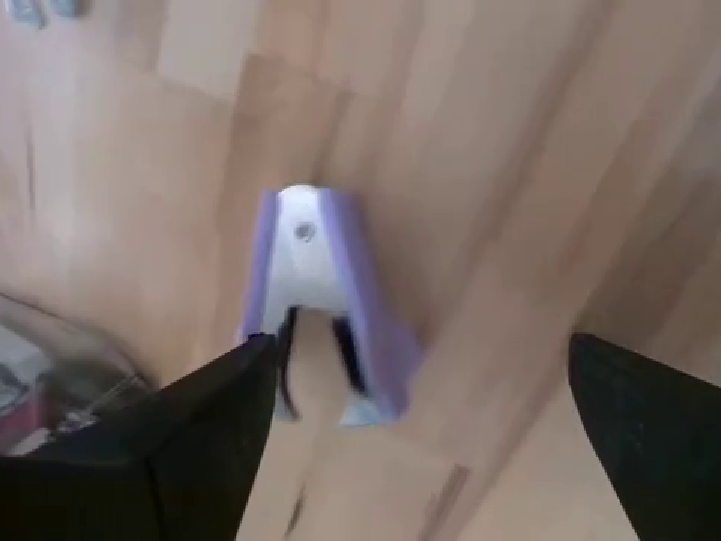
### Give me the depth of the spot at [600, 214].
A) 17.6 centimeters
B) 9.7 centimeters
B

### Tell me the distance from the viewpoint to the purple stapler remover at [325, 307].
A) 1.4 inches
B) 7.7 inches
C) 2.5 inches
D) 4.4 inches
D

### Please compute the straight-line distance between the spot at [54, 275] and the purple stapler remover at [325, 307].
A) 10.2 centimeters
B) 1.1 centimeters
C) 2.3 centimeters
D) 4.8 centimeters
A

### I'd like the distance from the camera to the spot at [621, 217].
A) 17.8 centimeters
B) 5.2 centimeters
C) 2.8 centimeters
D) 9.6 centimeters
D

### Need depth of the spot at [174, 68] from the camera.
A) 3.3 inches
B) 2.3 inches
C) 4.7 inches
C

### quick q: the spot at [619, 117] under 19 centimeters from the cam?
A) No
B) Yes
B

